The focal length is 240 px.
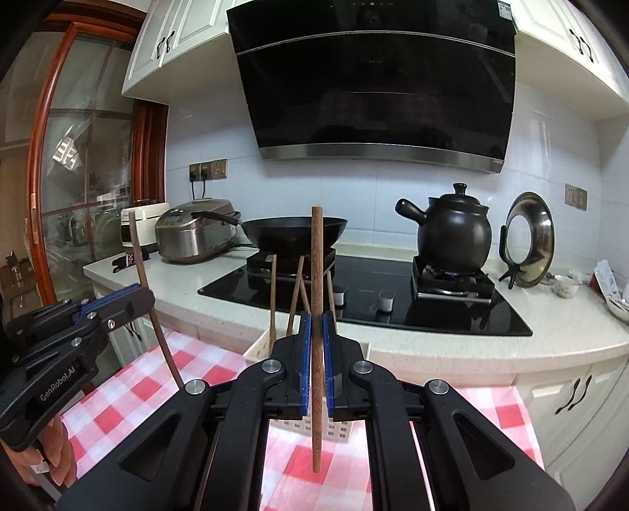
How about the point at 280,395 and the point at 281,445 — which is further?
the point at 281,445

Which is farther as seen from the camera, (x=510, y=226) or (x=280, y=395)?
(x=510, y=226)

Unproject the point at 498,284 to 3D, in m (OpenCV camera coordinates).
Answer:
(0.591, 0.079, 0.623)

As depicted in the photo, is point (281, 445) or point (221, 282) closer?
point (281, 445)

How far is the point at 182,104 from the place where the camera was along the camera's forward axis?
101.0cm

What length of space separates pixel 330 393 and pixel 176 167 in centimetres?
142.3

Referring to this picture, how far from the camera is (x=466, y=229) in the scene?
48.7 cm

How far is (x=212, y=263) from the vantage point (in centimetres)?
80.7

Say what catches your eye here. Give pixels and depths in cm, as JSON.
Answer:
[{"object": "red-checked cloth", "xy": [130, 397], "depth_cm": 30.3}, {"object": "white slotted basket", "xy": [258, 350], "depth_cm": 30.3}]

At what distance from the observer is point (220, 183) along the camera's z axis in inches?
41.67

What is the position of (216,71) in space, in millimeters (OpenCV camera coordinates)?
(-442, -832, 763)

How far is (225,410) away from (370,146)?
83.0cm

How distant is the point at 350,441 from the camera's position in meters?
0.285

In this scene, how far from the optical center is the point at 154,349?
45.9cm

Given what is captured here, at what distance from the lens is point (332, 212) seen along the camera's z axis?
37.06 inches

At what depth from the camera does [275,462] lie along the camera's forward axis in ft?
0.803

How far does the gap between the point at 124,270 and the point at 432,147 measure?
1.170m

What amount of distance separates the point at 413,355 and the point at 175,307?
518 millimetres
